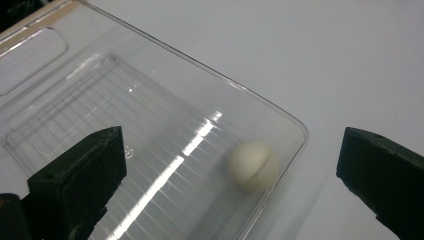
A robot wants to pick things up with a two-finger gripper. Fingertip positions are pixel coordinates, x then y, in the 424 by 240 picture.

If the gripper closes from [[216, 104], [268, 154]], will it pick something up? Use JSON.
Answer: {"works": false, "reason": "finger_hits_object"}

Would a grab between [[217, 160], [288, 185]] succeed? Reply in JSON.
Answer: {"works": true}

